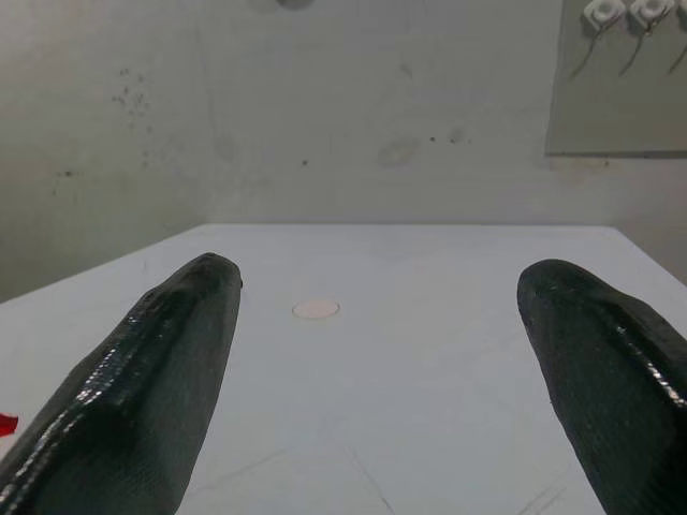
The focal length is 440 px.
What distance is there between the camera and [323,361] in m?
0.354

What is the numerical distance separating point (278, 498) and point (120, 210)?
0.925m

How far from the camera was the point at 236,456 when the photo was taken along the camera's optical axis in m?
0.250

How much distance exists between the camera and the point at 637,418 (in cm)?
6.4

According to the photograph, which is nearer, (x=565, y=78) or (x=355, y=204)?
(x=565, y=78)

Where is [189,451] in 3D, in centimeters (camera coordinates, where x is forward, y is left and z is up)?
(7.4, 2.6, -3.4)

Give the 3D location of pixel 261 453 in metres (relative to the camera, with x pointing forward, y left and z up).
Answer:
(0.252, 0.047, -0.117)

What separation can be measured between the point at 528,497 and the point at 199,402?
0.685 ft

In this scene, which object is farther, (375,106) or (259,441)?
(375,106)

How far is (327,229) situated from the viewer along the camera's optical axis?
0.844 m

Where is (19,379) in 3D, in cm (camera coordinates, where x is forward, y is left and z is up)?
(34.8, 25.7, -10.2)

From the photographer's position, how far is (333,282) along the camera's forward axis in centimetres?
53.3

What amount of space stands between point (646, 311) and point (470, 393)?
252 mm

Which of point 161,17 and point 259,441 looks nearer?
point 259,441

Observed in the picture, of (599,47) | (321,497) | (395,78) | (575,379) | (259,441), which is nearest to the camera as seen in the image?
(575,379)

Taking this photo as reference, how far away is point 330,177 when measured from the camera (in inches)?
34.28

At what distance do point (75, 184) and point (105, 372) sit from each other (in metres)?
1.116

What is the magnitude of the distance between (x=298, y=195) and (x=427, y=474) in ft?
2.320

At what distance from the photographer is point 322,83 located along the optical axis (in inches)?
33.23

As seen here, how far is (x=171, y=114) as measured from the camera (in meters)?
0.897

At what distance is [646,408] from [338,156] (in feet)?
2.719

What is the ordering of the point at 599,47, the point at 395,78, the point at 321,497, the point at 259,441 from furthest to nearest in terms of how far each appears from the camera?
the point at 395,78 → the point at 599,47 → the point at 259,441 → the point at 321,497

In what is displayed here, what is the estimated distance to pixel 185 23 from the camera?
85.0 centimetres
